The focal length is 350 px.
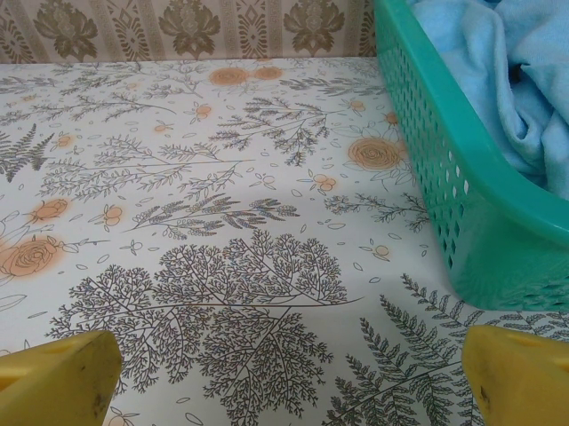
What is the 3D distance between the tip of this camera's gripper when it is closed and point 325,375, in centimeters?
7.9

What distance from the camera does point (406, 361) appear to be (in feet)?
0.54

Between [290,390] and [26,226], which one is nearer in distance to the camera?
[290,390]

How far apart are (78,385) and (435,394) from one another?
0.468 feet

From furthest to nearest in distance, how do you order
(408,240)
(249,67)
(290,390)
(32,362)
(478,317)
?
(249,67)
(408,240)
(478,317)
(290,390)
(32,362)

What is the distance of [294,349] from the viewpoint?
168mm

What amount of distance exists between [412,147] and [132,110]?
0.24 m

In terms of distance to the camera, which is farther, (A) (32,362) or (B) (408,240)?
(B) (408,240)

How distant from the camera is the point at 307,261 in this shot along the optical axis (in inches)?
7.98

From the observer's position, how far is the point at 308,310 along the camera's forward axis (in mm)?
182

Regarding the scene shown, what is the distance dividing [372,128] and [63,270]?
24.5 cm

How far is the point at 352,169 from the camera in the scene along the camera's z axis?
256 millimetres

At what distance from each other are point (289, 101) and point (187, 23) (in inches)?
6.88

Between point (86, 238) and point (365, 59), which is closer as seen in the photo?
point (86, 238)

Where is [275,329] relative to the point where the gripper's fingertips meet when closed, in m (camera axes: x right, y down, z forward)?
(-0.007, 0.023, 0.082)

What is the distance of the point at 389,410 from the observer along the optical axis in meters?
0.15

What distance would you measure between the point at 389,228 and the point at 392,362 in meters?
0.08

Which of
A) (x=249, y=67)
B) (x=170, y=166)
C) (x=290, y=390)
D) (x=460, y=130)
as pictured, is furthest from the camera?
(x=249, y=67)

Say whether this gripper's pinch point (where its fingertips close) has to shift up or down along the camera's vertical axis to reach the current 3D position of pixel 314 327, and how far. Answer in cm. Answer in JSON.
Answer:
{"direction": "down", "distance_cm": 2.3}

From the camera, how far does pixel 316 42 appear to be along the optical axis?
408 mm

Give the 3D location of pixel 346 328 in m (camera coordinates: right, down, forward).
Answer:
(0.030, 0.059, 0.175)

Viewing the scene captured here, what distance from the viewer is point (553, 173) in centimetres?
12.7

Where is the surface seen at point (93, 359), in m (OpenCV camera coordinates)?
(-0.047, 0.036, 0.083)

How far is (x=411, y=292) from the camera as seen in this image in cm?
18.7

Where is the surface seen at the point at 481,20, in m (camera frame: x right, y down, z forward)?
(0.093, -0.092, 0.164)

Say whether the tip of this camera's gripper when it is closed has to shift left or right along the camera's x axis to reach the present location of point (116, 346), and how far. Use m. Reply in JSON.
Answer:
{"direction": "left", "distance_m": 0.048}

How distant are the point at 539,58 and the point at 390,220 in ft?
0.37
